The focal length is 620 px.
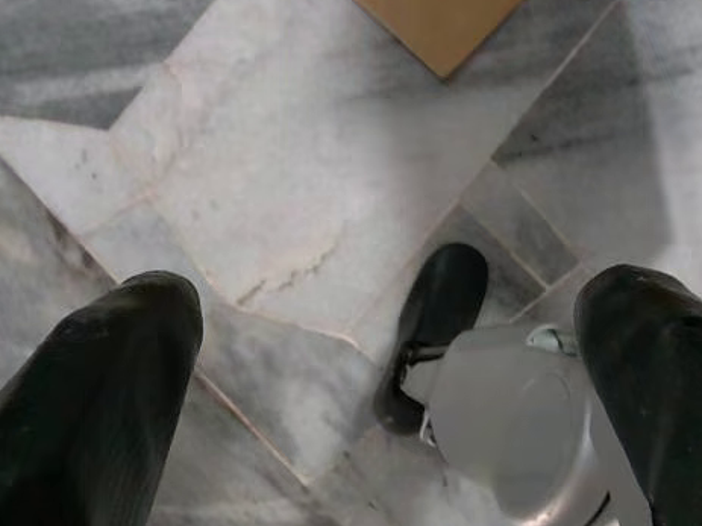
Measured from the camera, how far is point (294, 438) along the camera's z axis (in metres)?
0.640

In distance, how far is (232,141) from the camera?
64.2cm

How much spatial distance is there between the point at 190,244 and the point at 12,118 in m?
0.228

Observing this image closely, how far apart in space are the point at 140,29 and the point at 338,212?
0.282m

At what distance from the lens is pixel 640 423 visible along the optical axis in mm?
79

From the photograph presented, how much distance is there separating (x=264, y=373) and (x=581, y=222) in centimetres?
36.1

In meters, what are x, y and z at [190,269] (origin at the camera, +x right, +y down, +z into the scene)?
(-0.168, 0.006, 0.644)

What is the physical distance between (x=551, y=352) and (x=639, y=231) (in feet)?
1.329

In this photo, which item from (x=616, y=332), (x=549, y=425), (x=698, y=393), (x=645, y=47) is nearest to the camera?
(x=698, y=393)

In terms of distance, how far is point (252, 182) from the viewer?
2.107 feet

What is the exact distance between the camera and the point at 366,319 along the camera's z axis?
0.636 meters

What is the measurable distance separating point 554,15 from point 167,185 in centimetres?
43.2

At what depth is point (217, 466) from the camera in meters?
0.643

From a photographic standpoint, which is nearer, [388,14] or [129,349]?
[129,349]

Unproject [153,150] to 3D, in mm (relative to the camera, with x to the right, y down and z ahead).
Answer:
(-205, -116, 642)

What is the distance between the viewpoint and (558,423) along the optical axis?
246mm

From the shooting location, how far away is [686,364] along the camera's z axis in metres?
0.071

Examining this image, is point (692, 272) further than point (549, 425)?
Yes

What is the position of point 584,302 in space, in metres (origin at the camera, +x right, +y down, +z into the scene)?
(0.039, 0.007, 0.102)

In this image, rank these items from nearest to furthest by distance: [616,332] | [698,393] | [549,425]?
[698,393], [616,332], [549,425]

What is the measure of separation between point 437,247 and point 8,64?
490 mm

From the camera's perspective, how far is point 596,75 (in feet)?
2.045

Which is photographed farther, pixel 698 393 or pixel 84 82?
pixel 84 82
